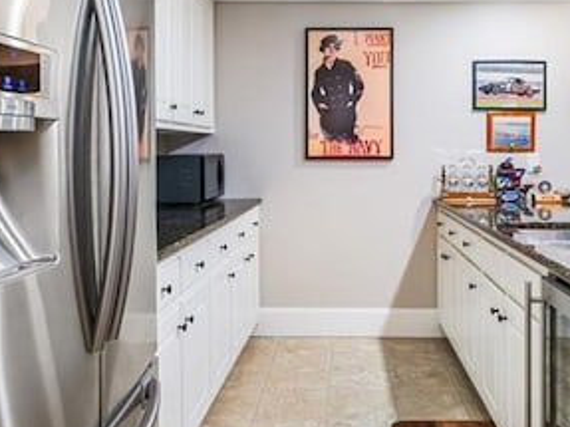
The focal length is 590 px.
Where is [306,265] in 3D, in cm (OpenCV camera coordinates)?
(17, 34, 412)

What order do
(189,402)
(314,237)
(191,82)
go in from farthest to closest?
(314,237) > (191,82) > (189,402)

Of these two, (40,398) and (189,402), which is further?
(189,402)

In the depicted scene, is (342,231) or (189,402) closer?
(189,402)

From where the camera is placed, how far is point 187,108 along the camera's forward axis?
3.42 metres

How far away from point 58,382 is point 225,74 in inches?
127

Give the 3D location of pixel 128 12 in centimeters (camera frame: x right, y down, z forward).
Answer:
(-33, -43, 126)

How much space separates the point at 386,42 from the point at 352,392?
7.28 feet

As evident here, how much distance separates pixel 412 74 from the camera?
3.88 metres

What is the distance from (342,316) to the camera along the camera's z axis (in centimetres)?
410

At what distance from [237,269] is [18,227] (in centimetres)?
239

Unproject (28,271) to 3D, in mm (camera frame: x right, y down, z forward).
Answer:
(-385, 82, 967)

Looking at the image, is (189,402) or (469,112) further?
(469,112)

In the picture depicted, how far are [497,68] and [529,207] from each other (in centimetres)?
115

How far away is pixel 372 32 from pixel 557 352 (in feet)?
9.04

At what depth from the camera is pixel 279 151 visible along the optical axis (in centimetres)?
406

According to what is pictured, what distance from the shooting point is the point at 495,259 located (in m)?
2.38

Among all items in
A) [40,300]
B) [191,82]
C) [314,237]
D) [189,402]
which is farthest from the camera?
[314,237]

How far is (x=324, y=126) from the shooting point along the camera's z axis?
157 inches

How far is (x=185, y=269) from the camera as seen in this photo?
2.32m

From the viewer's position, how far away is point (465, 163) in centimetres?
391

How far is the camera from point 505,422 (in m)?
2.27

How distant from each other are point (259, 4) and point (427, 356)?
101 inches
